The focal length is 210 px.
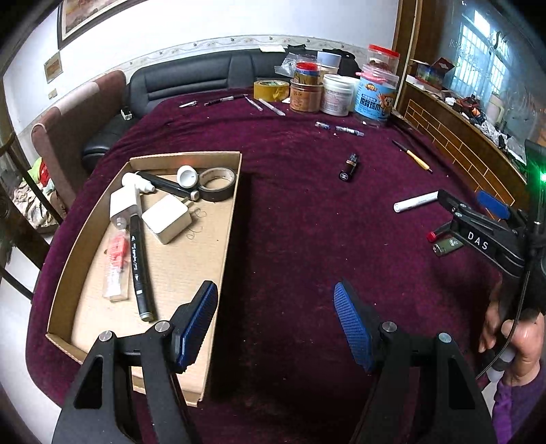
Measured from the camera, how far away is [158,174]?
300mm

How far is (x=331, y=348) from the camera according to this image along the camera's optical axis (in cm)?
16.7

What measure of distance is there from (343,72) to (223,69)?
2.838 ft

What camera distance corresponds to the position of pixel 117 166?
32.1 cm

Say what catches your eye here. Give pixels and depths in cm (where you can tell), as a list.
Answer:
- cardboard tray [218,259]
- black marker [137,266]: 18.7 cm
- sofa [190,78]: 107.8 cm
- tape roll [216,182]: 28.9 cm

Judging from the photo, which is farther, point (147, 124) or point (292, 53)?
point (292, 53)

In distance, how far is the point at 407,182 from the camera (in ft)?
1.074

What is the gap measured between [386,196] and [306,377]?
10.92 inches

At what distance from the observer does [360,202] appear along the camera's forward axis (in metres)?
0.284

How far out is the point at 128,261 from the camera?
0.203 meters

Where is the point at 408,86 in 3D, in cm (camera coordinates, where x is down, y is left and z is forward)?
(-99.7, -93.2, 96.1)

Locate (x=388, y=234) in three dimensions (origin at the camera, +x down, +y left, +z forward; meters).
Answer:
(0.004, -0.154, 0.251)

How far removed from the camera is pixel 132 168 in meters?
0.285

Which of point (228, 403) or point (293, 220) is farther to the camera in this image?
point (293, 220)

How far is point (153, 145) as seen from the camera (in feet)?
1.199

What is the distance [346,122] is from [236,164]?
1.114 feet

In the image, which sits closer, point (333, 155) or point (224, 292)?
point (224, 292)

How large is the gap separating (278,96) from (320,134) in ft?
0.740
